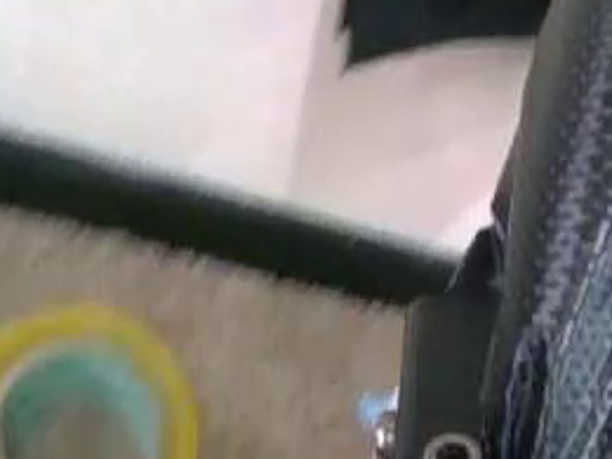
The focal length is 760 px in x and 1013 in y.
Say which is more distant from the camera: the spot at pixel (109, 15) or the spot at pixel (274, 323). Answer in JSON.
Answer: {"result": "spot at pixel (274, 323)"}
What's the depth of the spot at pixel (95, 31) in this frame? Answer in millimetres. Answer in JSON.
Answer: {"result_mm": 469}
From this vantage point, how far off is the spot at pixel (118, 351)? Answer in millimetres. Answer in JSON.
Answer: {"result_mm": 472}
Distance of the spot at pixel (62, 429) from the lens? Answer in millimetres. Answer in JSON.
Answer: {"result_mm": 478}
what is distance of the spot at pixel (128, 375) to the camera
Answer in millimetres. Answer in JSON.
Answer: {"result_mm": 473}
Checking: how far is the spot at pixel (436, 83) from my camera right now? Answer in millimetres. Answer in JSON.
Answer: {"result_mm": 483}
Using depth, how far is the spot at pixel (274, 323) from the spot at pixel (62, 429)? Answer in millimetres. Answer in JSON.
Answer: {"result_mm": 148}
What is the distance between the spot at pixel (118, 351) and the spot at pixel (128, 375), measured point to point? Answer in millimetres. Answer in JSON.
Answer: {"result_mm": 12}
